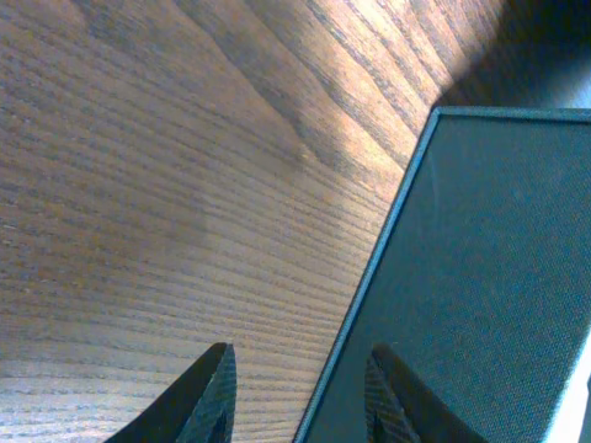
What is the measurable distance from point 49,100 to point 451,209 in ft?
0.45

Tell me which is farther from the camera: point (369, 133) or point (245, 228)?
point (369, 133)

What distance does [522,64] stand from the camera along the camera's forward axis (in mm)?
212

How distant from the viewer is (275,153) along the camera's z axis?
0.425ft

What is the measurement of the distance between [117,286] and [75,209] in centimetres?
2.4

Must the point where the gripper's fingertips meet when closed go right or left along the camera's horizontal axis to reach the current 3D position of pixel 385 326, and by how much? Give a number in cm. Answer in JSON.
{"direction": "right", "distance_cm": 3.8}

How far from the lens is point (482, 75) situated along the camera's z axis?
19.1cm

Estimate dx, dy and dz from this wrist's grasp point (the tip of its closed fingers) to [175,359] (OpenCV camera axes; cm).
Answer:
(-3.8, 1.0, 3.1)

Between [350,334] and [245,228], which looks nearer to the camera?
[245,228]

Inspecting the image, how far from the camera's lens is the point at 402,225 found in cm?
17.1

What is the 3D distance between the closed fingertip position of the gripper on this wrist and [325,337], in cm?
7.6

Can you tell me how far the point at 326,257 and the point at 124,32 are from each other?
10.1 centimetres

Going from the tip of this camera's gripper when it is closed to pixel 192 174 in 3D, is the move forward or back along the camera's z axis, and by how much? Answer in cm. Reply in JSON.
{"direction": "forward", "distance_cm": 1.9}

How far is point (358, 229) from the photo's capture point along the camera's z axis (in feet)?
0.54

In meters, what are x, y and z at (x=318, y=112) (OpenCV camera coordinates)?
(0.008, -0.037, 0.136)

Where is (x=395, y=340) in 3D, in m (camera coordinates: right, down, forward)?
(0.040, 0.048, 0.160)

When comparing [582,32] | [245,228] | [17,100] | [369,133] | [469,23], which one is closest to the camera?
[17,100]

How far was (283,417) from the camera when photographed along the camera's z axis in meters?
0.17

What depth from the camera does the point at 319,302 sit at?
0.16 meters

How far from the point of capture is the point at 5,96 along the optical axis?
0.277 ft

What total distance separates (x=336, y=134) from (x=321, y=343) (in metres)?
0.09

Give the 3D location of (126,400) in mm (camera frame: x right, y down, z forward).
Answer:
(-51, 54, 119)

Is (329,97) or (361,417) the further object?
(361,417)

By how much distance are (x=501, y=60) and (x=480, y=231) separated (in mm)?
105

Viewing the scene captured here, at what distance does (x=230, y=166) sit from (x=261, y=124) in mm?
16

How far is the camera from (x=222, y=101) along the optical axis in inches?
4.50

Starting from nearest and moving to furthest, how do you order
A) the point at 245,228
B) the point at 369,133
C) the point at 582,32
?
the point at 245,228
the point at 369,133
the point at 582,32
